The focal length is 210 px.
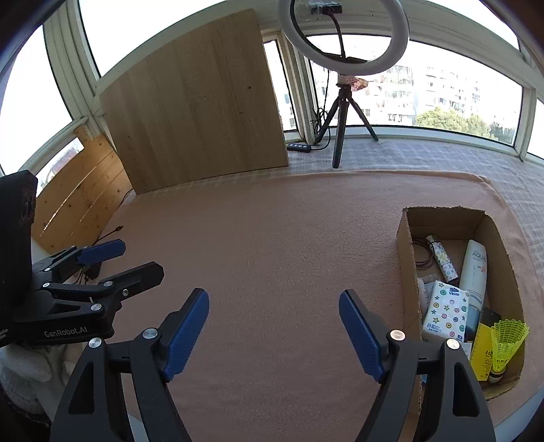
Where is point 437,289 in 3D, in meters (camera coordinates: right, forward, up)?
(0.188, 0.181, -0.061)

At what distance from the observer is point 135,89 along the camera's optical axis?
0.384 meters

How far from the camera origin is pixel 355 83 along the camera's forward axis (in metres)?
0.358

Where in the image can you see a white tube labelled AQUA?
(474,272)

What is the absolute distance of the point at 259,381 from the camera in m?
0.212

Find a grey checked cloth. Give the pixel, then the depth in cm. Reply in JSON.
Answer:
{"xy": [442, 156], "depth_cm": 40.0}

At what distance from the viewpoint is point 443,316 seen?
153 millimetres

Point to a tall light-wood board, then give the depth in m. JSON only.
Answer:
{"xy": [194, 112], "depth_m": 0.430}

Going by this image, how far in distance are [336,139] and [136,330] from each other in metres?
0.563

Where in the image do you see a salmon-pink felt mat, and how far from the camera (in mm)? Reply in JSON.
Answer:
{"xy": [272, 245], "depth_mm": 345}

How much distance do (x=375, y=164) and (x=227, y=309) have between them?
0.431 metres

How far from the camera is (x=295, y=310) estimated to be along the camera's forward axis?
0.265 metres

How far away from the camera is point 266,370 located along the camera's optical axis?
8.66 inches

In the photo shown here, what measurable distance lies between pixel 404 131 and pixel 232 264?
60.0cm

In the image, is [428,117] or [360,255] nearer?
[360,255]

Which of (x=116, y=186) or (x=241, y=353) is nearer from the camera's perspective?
(x=241, y=353)

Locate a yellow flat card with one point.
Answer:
(481, 354)

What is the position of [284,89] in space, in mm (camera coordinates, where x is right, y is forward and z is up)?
(30, 473, 401)

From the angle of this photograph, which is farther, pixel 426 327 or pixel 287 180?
pixel 287 180

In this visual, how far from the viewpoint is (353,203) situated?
0.363m

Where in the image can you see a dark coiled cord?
(422, 253)

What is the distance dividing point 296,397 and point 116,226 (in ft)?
2.223

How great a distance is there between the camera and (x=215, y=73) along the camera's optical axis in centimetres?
36.0
